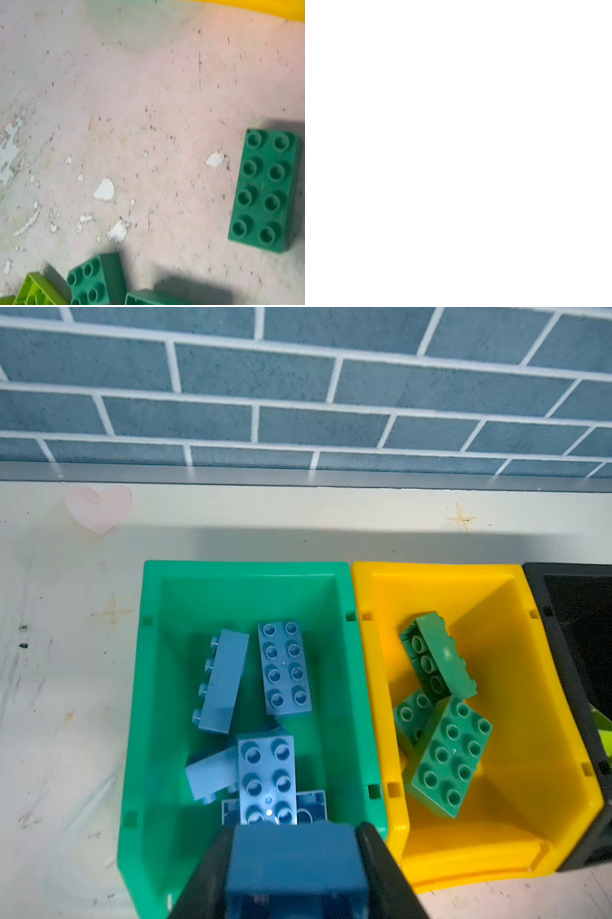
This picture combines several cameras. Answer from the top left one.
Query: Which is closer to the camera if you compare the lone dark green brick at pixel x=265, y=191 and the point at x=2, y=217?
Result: The lone dark green brick at pixel x=265, y=191
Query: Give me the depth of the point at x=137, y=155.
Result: 249 mm
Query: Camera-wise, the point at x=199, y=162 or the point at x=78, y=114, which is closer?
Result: The point at x=199, y=162
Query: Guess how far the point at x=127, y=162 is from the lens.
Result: 254 mm
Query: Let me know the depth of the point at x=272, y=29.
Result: 200 mm
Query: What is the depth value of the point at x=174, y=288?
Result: 206 mm
